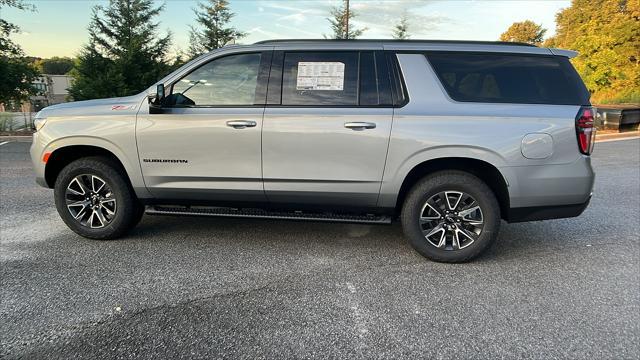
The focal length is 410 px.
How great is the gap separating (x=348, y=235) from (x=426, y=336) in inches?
75.4

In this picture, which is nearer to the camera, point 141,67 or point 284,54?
point 284,54

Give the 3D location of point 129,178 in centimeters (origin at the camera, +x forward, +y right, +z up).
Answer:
(404, -187, 1)

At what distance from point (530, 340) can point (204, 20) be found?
1744 cm

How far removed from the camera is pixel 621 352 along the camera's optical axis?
248 centimetres

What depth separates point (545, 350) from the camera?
97.8 inches

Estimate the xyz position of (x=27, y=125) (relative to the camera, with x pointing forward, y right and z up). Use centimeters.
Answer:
(1352, -959, 179)

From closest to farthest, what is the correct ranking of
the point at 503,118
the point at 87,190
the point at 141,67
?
the point at 503,118
the point at 87,190
the point at 141,67

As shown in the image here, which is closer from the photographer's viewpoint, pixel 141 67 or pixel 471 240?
pixel 471 240

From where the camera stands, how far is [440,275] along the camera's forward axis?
350cm

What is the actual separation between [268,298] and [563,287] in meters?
2.35

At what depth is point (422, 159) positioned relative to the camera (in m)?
3.59

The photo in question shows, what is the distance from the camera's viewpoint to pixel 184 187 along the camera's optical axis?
3.96 metres

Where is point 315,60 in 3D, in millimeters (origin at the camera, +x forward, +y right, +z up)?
(3771, -41, 1093)

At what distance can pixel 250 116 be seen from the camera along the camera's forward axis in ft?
12.3

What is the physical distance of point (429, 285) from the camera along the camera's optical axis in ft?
10.8

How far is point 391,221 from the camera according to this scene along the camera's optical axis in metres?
3.75

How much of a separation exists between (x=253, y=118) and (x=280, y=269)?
4.48ft

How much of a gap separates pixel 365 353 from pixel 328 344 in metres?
0.23

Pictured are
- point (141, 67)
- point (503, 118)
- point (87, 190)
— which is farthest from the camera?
point (141, 67)

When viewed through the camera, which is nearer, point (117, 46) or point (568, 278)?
point (568, 278)

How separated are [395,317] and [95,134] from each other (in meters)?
3.20

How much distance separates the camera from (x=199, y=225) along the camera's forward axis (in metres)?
4.70
